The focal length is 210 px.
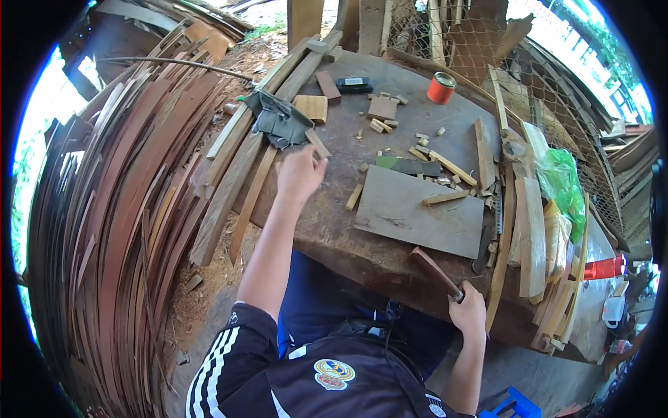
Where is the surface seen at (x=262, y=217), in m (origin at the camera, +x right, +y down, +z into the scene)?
(-0.176, 0.004, 0.476)

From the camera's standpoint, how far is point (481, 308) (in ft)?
1.152

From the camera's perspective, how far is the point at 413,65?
70.3 cm

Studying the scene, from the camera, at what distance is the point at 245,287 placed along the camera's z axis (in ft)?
1.158

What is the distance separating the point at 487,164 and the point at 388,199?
318 millimetres

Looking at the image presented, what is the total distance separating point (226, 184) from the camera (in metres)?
0.461

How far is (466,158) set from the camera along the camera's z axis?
0.509 meters

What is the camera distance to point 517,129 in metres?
0.573

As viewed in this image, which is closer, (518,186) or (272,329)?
(272,329)

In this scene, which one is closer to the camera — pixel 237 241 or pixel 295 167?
pixel 295 167

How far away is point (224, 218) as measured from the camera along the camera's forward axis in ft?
1.517

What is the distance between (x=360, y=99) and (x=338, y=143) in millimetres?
167

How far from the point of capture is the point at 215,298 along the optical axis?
1.147m

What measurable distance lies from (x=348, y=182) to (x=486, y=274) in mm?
418

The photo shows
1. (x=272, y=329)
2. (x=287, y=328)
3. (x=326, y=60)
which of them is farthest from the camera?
(x=326, y=60)

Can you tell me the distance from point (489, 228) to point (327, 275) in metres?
0.479

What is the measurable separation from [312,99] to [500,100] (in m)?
0.707

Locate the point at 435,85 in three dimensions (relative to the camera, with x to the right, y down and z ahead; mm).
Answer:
(288, -386, 502)

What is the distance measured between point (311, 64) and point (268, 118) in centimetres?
25.5

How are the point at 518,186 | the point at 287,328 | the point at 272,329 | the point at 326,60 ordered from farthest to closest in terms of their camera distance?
1. the point at 326,60
2. the point at 287,328
3. the point at 518,186
4. the point at 272,329

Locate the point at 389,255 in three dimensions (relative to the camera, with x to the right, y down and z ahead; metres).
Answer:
(0.112, 0.086, 0.450)

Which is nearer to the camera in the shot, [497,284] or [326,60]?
[497,284]

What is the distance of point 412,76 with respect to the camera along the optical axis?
576mm
